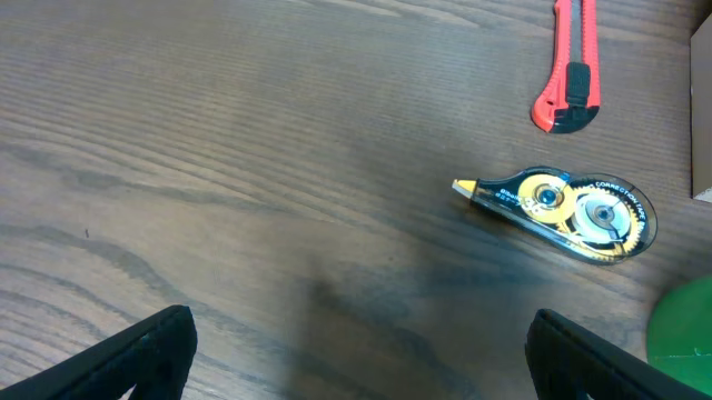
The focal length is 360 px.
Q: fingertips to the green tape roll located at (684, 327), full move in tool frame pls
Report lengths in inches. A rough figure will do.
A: right: 6 inches, down: 2 inches, forward: 2 inches
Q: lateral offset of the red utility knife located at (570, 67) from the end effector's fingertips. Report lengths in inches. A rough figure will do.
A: right: 6 inches
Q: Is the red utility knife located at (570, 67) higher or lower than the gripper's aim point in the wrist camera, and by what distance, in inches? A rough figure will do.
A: up: 2 inches
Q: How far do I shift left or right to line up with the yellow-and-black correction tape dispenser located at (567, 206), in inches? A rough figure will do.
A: right: 5 inches
